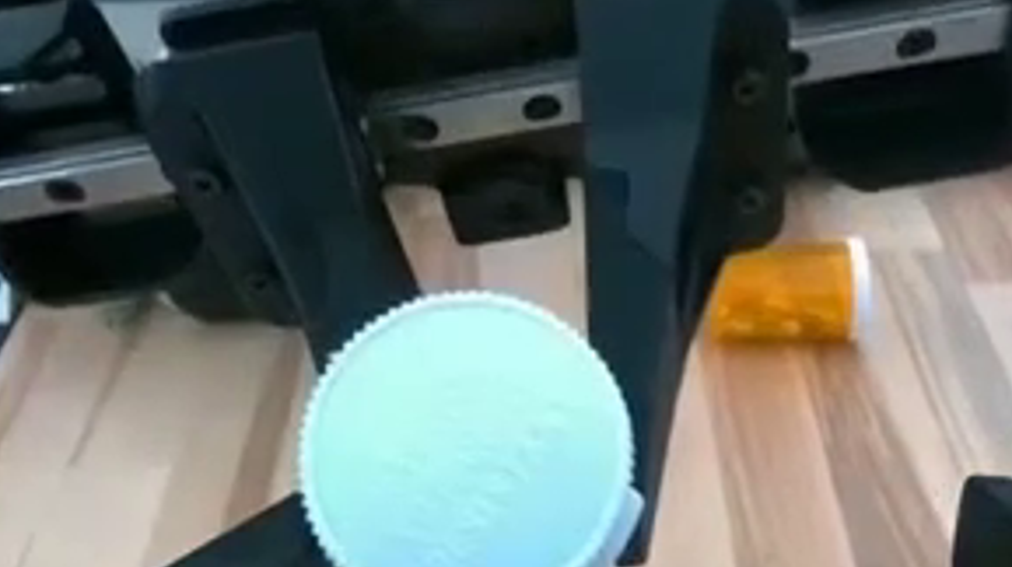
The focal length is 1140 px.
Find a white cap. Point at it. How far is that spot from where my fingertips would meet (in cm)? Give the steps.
Where the fingertips would meet: at (668, 529), depth ≈ 10.9 cm
White cap: at (467, 432), depth ≈ 9.0 cm
Forward = object depth - fingertip depth = 9.0 - 10.9 = -1.9 cm
Right of the fingertips ≈ -1.8 cm
Down from the fingertips ≈ -1.1 cm
Total distance = √(forward² + right² + down²) = √((-1.9)² + (-1.8)² + (-1.1)²) = 2.8 cm
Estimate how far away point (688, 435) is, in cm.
46.9
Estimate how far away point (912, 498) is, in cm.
44.0
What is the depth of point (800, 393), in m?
0.49
